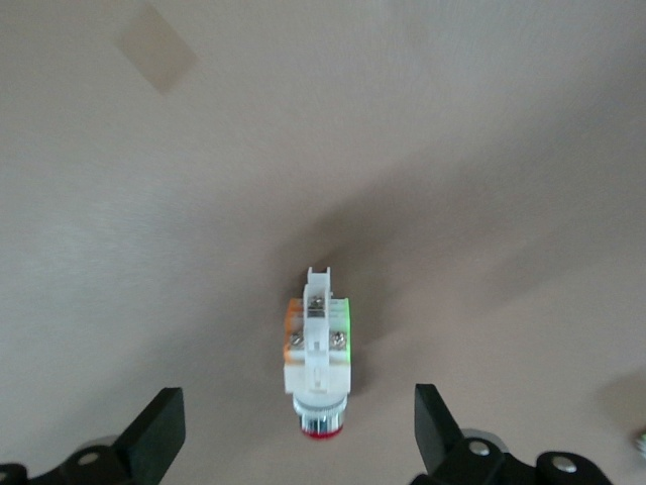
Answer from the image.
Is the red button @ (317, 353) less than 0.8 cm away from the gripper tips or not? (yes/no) no
